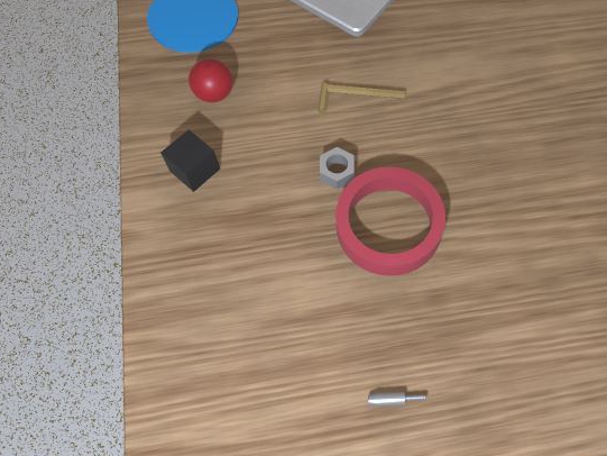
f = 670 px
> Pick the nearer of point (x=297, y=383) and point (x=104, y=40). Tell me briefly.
Going with point (x=297, y=383).
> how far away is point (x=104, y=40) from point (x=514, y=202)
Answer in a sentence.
It's about 125.9 centimeters.
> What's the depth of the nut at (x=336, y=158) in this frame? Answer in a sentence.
I'd estimate 64.5 centimeters.
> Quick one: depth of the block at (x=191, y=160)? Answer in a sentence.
That's 62.4 centimeters.
